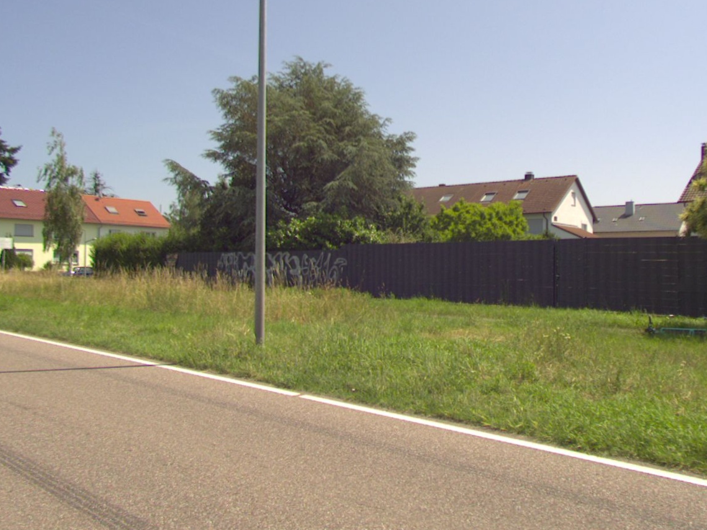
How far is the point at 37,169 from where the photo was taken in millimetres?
48297

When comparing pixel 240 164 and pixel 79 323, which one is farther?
pixel 240 164

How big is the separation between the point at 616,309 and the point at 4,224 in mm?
69534

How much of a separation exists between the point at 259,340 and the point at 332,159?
63.0 ft

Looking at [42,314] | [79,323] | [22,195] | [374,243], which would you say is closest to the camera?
[79,323]

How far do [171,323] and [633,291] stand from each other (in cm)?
1186

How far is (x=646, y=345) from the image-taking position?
8824 mm

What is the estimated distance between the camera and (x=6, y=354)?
10.3 m

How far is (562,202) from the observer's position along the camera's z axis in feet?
172

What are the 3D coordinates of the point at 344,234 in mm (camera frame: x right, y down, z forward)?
(-349, -1242, 25953)

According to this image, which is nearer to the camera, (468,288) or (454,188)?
(468,288)

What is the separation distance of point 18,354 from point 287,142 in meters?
19.4

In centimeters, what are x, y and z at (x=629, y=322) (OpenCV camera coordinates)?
(613, 124, 1348)

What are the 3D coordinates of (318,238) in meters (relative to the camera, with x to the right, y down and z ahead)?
(-1.43, -1.10, 26.39)

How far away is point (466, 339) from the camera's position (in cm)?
1060

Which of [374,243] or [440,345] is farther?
[374,243]

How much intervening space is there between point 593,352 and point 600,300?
9.17 m

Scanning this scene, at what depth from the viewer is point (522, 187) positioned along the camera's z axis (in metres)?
56.4

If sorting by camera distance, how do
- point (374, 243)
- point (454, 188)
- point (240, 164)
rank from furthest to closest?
point (454, 188), point (240, 164), point (374, 243)

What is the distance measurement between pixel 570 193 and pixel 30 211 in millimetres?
58976

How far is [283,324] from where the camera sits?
12302 millimetres

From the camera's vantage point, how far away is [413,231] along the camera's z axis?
30606 mm

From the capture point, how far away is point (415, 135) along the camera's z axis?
1296 inches
